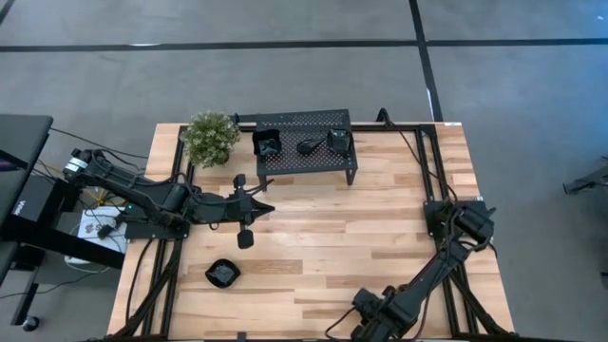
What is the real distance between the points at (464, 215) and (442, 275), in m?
0.138
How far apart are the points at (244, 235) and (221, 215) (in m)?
0.072
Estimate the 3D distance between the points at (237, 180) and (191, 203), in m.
0.155
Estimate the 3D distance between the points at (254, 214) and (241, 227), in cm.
4.5
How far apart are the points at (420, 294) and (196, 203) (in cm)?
51.9
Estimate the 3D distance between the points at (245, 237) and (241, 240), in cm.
1.4
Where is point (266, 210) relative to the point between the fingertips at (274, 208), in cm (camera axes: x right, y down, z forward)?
-1.8, 0.2, -2.1
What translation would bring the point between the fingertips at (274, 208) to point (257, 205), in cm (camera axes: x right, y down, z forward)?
-3.8, -1.1, -3.1
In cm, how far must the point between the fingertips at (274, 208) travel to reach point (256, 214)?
5.9
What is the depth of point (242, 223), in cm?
75.2
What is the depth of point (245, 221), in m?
0.740
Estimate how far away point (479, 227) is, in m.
0.642
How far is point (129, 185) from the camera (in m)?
0.676
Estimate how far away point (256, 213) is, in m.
0.764
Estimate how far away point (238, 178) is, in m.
0.765
